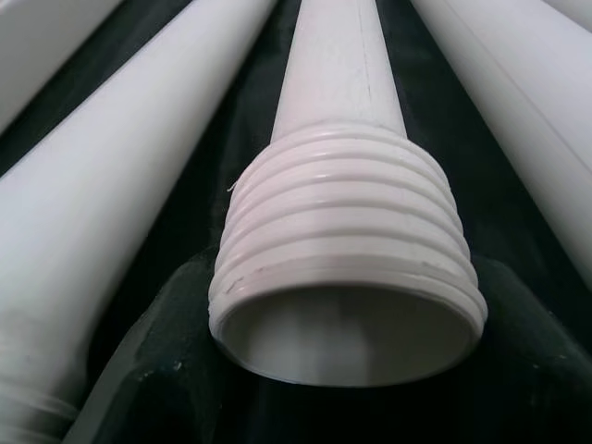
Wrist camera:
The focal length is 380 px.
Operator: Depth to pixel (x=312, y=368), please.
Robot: 7.2 centimetres.
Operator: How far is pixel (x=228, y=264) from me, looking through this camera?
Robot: 6.0 centimetres.
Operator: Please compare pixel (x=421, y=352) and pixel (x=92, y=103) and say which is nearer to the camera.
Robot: Pixel (x=421, y=352).
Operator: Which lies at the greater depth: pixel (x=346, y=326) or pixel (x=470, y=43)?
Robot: Pixel (x=470, y=43).
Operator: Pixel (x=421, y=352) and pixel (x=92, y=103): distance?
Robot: 10.4 centimetres.
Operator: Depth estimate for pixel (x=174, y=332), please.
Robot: 6.0 centimetres.
